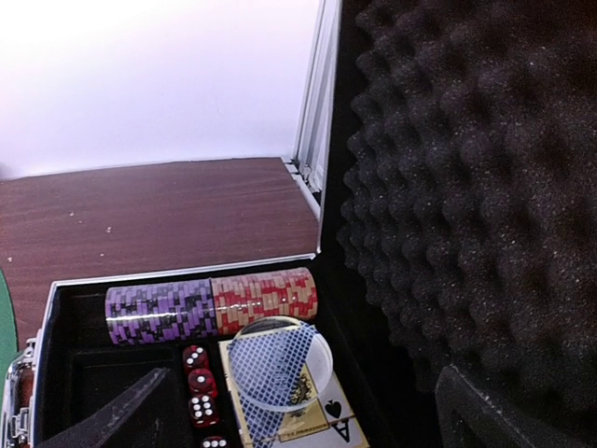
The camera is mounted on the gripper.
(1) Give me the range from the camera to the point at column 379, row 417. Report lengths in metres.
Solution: 0.149
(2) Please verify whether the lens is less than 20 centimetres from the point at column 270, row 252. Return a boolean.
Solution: false
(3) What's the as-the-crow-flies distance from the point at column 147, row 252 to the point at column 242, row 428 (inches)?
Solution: 7.1
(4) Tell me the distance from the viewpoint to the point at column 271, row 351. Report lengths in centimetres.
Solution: 18.0
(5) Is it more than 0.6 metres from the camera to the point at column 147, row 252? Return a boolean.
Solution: false
